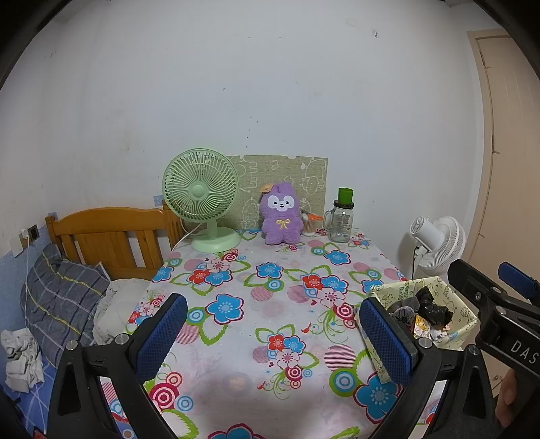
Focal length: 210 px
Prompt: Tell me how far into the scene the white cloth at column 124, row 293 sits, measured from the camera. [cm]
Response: 53.8 centimeters.

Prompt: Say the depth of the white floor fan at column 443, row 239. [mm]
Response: 680 millimeters.

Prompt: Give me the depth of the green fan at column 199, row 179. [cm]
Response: 50.8 centimeters.

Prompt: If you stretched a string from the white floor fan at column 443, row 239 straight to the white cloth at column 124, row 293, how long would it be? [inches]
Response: 49.2 inches.

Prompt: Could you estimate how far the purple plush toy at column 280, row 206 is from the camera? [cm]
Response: 69.3 centimeters.

